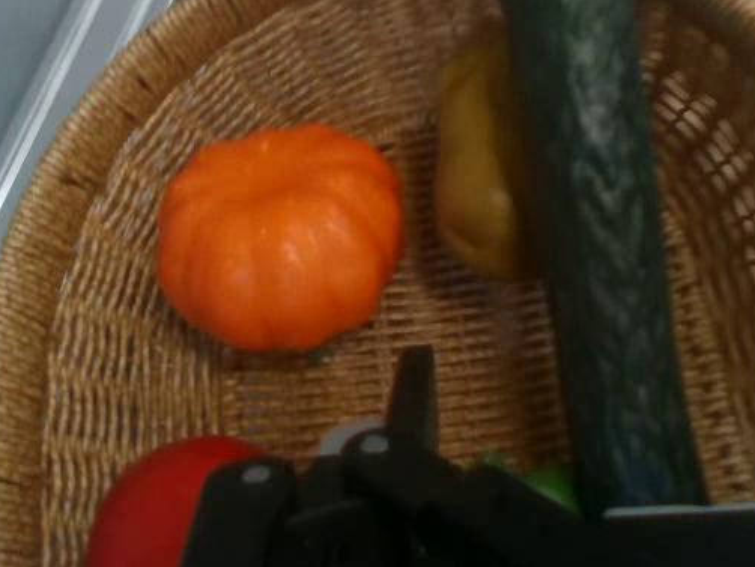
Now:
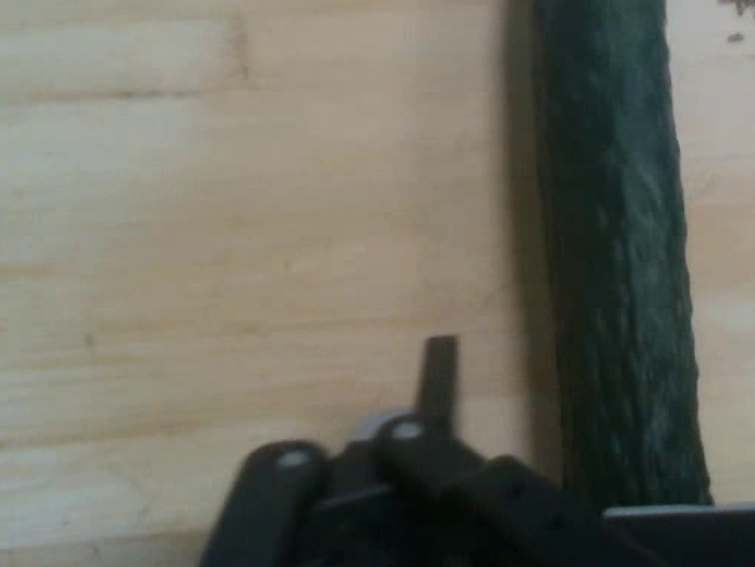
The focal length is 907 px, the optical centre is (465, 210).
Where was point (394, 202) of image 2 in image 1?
out of view
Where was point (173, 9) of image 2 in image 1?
out of view
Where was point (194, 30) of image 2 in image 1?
out of view
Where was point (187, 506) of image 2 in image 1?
out of view
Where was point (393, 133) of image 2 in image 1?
out of view
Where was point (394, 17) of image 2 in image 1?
out of view
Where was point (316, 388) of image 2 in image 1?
out of view
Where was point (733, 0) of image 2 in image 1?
out of view
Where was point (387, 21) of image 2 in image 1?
out of view
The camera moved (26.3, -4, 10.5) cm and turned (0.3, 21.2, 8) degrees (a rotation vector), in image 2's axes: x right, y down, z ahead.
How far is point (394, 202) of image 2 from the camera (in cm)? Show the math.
In image 1: out of view, so can't triangulate
Estimated depth ≈ 25.8 cm
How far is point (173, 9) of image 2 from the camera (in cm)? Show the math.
In image 1: out of view, so can't triangulate
Estimated depth ≈ 27.2 cm
